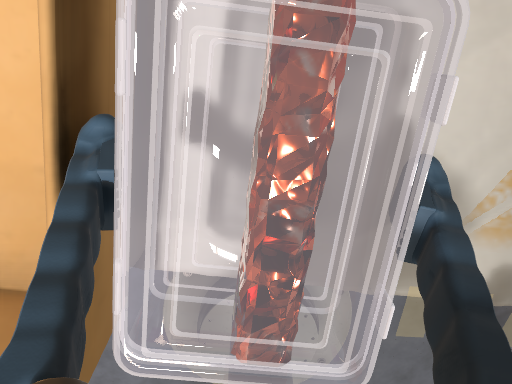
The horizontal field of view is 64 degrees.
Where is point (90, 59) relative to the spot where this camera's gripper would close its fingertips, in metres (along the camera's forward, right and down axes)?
(0.007, -0.078, -0.049)

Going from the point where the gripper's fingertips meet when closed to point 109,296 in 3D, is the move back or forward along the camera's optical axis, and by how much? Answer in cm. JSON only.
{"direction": "forward", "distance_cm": 8.7}

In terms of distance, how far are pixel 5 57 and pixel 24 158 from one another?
6.5 cm

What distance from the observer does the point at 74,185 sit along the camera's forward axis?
0.418 feet

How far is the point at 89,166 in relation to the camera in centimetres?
13.5

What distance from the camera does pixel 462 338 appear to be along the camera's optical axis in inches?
3.80

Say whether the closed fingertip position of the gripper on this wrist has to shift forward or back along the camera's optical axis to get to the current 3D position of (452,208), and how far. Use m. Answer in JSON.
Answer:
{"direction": "back", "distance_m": 0.031}

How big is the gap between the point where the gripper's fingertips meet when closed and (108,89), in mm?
99

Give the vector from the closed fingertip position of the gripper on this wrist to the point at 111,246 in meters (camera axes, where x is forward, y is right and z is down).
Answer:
(0.078, -0.093, 0.044)

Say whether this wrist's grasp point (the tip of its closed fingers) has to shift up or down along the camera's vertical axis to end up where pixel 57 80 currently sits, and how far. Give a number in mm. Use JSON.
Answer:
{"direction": "up", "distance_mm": 32}

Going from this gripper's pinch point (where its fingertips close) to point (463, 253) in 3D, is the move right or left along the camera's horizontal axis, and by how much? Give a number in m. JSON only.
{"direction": "right", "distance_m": 0.059}

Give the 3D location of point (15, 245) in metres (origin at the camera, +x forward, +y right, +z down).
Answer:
(0.297, -0.175, 0.039)

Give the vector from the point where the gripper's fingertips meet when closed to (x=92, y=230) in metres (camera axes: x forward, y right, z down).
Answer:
(-0.057, -0.051, 0.022)

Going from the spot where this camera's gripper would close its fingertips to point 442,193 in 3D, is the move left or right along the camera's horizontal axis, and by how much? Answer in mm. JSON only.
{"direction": "right", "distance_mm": 68}

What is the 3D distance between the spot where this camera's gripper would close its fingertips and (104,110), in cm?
9.4

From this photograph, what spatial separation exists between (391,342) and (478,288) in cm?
128.3

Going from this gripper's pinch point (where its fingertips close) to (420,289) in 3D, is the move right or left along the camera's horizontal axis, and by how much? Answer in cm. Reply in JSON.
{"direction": "right", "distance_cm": 5.1}

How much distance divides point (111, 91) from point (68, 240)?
0.444 feet

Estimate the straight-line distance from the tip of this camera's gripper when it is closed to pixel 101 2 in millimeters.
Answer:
109

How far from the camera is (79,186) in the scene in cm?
12.7
